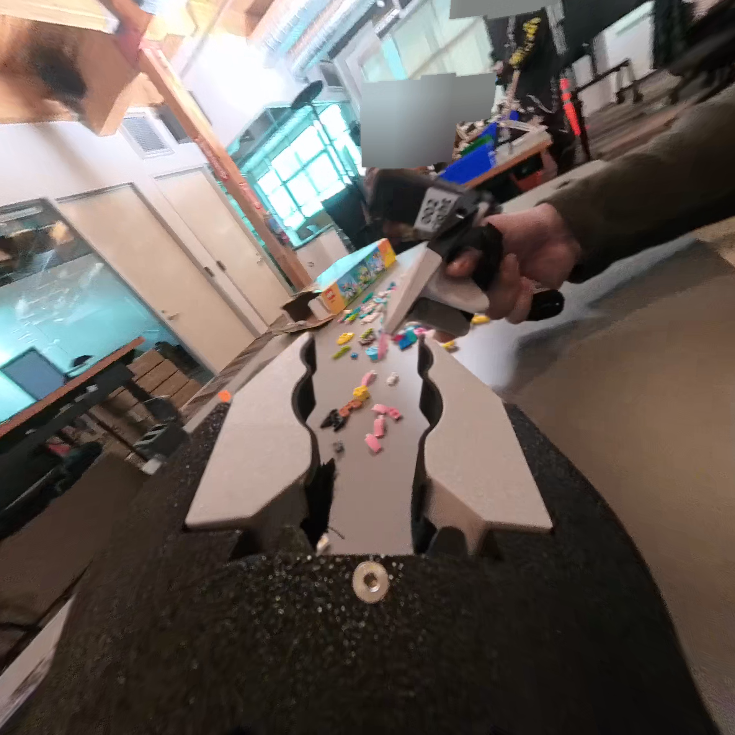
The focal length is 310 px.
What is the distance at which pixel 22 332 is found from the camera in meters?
2.80

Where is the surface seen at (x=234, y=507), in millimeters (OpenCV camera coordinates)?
(-28, 29, 64)

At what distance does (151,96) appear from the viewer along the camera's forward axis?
4102mm

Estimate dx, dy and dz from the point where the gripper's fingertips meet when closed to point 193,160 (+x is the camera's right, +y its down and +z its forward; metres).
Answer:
(-2.557, -3.019, 4.379)

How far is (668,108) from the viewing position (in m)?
2.97

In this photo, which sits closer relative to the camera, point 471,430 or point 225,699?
point 225,699

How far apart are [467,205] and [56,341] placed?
4.13 metres

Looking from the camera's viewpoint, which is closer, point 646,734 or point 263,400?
point 646,734

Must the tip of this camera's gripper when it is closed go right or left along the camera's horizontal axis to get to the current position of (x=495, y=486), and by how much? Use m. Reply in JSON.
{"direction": "right", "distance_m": 0.028}

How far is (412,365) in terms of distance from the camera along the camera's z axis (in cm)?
34.1

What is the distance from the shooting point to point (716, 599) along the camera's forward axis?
107 mm

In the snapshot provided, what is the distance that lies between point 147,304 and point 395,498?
14.263 feet

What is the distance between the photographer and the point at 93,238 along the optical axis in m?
3.39

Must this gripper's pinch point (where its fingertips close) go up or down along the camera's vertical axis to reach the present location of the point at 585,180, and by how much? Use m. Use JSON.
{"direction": "up", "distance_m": 0.131}

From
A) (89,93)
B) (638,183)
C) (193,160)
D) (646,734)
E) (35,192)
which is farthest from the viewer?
(193,160)

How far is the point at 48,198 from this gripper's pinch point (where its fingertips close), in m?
4.64

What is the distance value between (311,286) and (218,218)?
16.344 feet

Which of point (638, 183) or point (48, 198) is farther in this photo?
point (48, 198)

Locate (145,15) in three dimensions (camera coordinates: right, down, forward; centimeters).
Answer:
(-190.7, -302.5, 265.0)

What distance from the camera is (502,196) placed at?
1.75 meters

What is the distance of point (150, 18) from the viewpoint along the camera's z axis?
2.65m

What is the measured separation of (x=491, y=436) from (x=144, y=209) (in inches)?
202.84

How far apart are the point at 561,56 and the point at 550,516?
3.09 metres

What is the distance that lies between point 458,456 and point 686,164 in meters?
0.30

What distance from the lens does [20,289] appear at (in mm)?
2860

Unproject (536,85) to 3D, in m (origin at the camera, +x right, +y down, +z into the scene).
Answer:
(1.161, -1.938, 2.122)

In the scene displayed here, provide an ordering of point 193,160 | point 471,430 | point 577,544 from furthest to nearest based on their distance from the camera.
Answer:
point 193,160, point 471,430, point 577,544
